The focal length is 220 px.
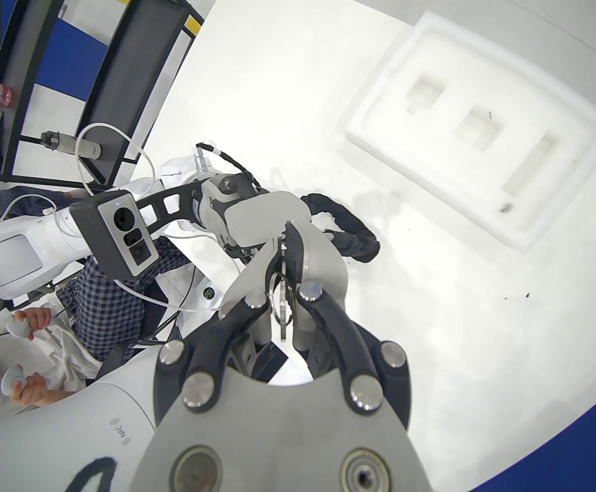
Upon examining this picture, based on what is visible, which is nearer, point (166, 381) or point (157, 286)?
point (166, 381)

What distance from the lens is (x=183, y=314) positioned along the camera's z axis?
2.983ft

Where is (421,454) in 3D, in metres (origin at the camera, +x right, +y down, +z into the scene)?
(0.242, 0.399, 0.369)

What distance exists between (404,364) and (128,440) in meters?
0.420

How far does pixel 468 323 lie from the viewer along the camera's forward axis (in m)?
0.337

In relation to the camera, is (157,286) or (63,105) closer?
(157,286)

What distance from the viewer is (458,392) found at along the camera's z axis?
346mm

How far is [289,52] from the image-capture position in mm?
400

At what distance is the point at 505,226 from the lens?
28.2 cm

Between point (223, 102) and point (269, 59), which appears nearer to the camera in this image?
point (269, 59)

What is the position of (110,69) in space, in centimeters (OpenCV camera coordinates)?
(-76.4, -71.9, 88.2)

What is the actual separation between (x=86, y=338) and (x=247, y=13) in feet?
3.243

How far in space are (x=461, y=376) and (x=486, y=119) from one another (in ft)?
1.306

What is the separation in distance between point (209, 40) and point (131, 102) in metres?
0.601

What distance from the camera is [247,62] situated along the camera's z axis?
16.98 inches

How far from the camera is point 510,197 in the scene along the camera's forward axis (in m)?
0.281

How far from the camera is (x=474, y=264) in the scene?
1.078 feet
